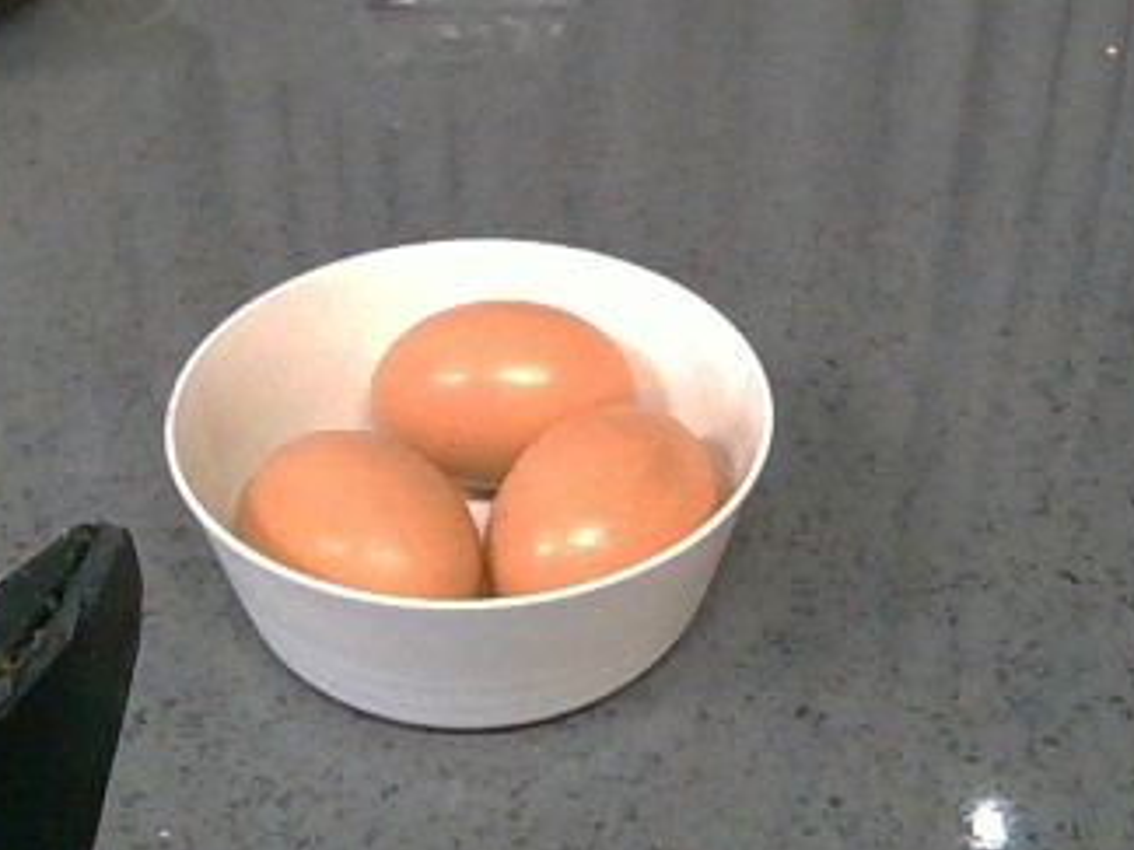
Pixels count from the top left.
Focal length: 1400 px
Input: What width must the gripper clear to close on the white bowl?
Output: 11.5 cm
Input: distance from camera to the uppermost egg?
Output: 29.5 cm
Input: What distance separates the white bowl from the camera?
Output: 30.1 cm
